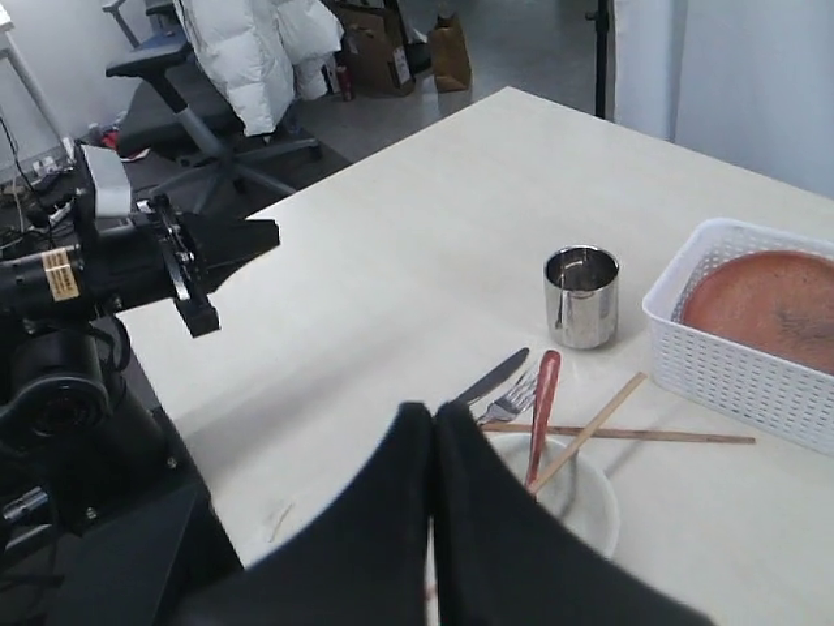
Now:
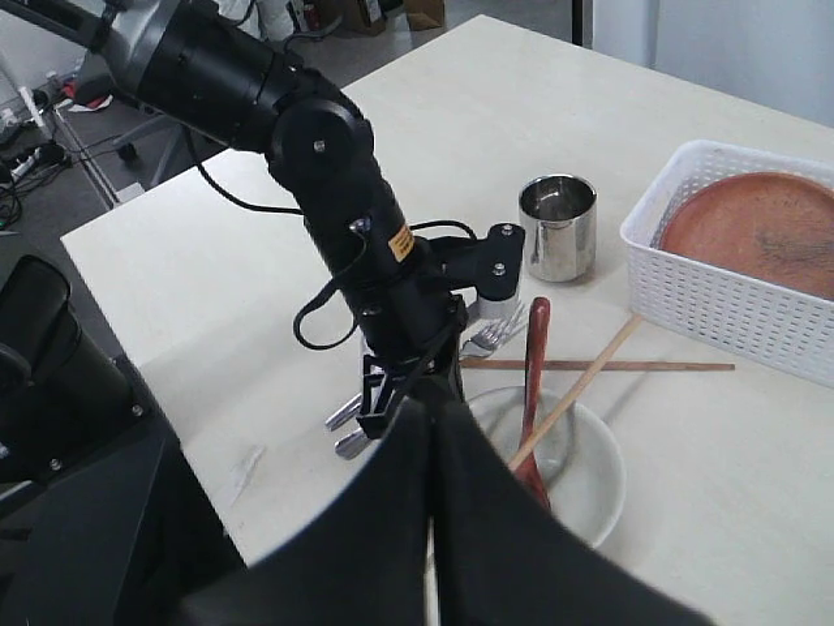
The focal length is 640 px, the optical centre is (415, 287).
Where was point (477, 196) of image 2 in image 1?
[503, 261]
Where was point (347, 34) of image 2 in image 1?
[376, 94]
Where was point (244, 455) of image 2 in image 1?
[271, 510]
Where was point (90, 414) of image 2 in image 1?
[128, 463]
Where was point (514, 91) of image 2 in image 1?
[539, 161]
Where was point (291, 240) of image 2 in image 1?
[321, 295]
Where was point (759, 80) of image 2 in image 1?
[778, 153]
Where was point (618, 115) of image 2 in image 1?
[640, 187]
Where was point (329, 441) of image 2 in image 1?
hidden
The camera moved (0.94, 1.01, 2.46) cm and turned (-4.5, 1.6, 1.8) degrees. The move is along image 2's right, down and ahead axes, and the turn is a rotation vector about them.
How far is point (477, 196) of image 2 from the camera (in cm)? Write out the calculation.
Same point in image 1: (503, 261)
Lens distortion: small
Without the rotation = (503, 261) rotated by (4.5, -1.6, -1.8) degrees = (484, 208)
Disparity in y = 208 - 196 = 12 px
Pixels from centre = 208 - 287 = -79 px
Depth = (focal length * move down - pixels from centre * move ahead) / disparity = (640 * 1.01 - (-79) * 2.46) / 12 = (646.4 - (-194.34)) / 12 = 840.74 / 12 = 70.1 cm
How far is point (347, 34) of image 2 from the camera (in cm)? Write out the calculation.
Same point in image 1: (376, 94)
Lens distortion: small
Without the rotation = (376, 94) rotated by (4.5, -1.6, -1.8) degrees = (350, 39)
Disparity in y = 39 - 34 = 5 px, too small to triangulate
Depth by eye: about 285.5 cm
